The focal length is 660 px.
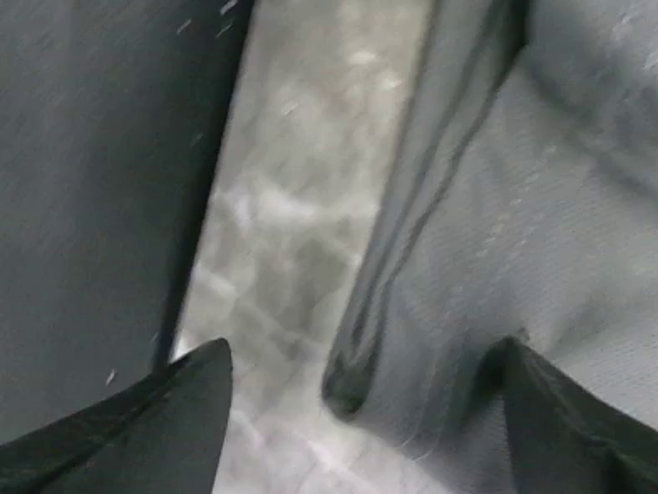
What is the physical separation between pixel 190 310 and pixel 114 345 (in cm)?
2.1

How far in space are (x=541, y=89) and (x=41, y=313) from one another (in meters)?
0.125

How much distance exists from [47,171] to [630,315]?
0.133 metres

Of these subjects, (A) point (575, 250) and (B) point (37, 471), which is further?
(A) point (575, 250)

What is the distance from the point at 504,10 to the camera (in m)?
0.128

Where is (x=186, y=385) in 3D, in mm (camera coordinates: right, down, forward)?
(-25, 25, 119)

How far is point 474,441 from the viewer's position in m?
0.151

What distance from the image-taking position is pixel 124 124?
0.147 m

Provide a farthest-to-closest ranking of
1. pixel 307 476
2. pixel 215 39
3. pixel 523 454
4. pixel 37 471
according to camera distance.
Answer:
pixel 307 476 → pixel 215 39 → pixel 523 454 → pixel 37 471

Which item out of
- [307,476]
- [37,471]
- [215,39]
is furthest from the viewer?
[307,476]

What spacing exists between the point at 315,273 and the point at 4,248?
0.073 metres

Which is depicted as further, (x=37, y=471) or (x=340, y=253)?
(x=340, y=253)

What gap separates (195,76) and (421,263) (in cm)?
6.2

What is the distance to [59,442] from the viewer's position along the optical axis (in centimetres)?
9.0

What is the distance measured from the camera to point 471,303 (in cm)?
14.3

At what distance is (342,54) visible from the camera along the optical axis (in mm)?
137

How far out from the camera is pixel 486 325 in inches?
5.68

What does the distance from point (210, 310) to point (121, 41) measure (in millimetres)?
61

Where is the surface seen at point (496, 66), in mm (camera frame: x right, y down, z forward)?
(34, -36, 132)

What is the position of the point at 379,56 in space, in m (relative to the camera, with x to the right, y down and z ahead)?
(0.010, -0.039, 0.136)

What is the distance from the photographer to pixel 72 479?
0.078m

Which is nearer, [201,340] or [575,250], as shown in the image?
[575,250]

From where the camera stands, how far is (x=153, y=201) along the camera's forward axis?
0.151 metres
